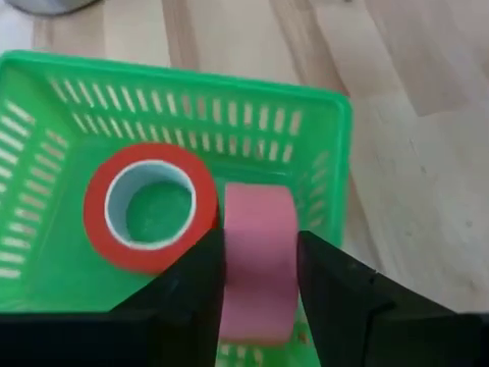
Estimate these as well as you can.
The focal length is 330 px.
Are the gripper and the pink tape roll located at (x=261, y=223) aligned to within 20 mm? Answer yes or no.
Yes.

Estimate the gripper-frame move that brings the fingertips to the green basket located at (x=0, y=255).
Left 120 mm, down 29 mm, forward 38 mm.

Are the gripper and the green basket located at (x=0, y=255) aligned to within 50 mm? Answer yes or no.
No.

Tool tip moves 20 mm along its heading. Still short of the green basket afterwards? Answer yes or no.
Yes.

